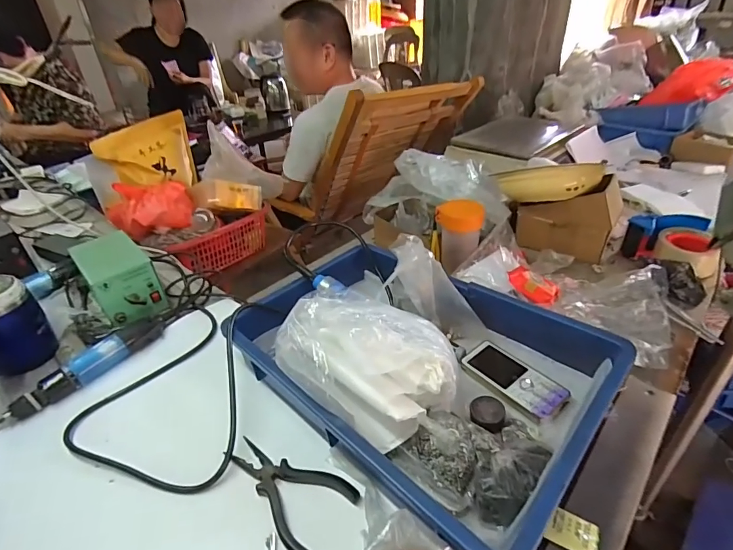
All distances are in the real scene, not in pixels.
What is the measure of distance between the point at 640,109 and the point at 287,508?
5.045ft

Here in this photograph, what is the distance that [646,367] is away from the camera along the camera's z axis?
55.7 cm

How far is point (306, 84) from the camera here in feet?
4.54

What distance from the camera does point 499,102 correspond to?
59.45 inches

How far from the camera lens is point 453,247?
0.72 m

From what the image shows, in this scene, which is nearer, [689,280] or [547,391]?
[547,391]

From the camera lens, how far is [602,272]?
0.76m

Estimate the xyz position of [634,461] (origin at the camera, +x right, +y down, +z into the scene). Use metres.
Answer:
(0.283, 0.197, 0.440)

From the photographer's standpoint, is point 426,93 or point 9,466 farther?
point 426,93

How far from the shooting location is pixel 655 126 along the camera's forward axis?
52.28 inches

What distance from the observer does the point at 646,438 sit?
1.505 ft

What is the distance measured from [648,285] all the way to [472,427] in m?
0.34

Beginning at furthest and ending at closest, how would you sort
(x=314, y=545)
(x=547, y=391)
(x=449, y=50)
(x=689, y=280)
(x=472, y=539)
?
(x=449, y=50) > (x=689, y=280) > (x=547, y=391) > (x=314, y=545) > (x=472, y=539)

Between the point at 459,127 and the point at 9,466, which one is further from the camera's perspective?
the point at 459,127

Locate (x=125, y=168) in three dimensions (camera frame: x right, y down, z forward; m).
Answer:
(-0.572, -0.253, 0.988)

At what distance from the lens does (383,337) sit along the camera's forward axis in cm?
44.4

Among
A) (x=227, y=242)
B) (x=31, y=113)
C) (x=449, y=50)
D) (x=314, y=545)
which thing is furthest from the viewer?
(x=31, y=113)

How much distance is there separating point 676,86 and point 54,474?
1.82 m

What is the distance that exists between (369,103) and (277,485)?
1021mm

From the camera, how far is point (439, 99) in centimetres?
135.3

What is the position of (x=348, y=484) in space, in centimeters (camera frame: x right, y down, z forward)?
(-1.9, 21.8, 43.3)

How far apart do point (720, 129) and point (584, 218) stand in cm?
97.0

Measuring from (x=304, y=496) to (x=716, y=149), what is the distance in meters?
1.45
